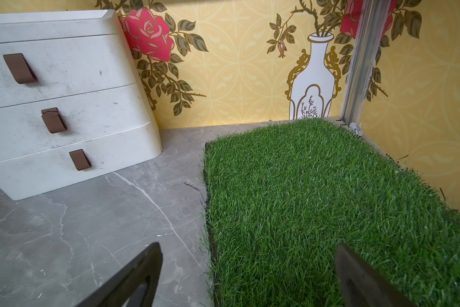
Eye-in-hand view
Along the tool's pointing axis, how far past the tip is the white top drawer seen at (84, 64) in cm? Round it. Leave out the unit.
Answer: 26
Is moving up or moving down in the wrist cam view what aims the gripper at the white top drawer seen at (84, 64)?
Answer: up
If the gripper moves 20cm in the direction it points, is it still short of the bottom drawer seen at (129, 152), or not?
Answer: Yep.
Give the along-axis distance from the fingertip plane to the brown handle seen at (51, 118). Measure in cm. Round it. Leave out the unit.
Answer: 23
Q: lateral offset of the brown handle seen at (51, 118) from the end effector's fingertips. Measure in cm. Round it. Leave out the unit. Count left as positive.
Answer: 33
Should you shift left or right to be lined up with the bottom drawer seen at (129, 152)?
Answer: left
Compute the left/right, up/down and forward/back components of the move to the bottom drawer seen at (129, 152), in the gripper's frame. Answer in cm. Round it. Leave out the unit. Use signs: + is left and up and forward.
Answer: 26, -9, 28
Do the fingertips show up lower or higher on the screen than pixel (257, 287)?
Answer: Higher.
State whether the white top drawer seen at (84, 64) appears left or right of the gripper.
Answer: left
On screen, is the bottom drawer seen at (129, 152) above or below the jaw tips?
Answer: Above.
